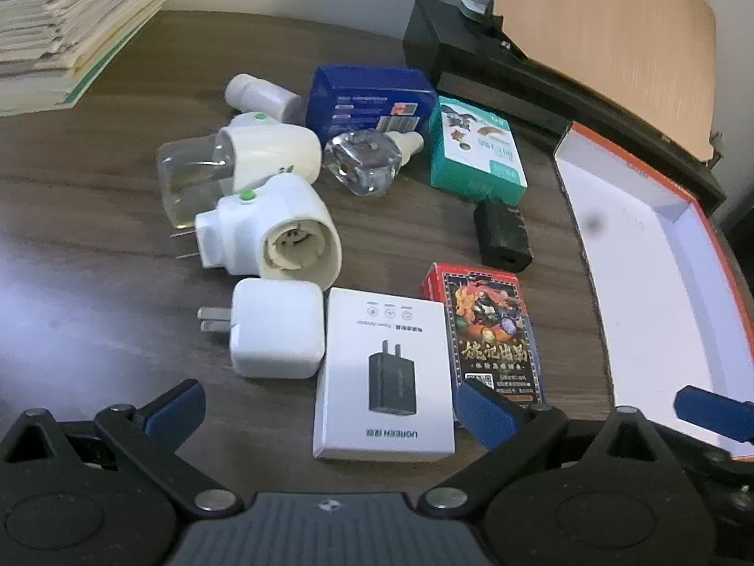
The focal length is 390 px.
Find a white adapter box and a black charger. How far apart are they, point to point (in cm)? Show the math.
White adapter box: at (384, 376), depth ≈ 16.8 cm
Black charger: at (502, 234), depth ≈ 23.6 cm
Difference in the image plane ≈ 11.4 cm
Depth difference = 23.6 - 16.8 = 6.8 cm
Total distance = √(difference in the image plane² + depth difference²) = √(11.4² + 6.8²) = 13.3 cm
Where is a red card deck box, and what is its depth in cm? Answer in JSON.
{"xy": [491, 329], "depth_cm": 19.6}
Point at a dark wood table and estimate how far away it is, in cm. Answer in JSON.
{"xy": [45, 250], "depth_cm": 19.4}
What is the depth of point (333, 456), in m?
0.160
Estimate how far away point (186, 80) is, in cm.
30.7
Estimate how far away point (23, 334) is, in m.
0.166
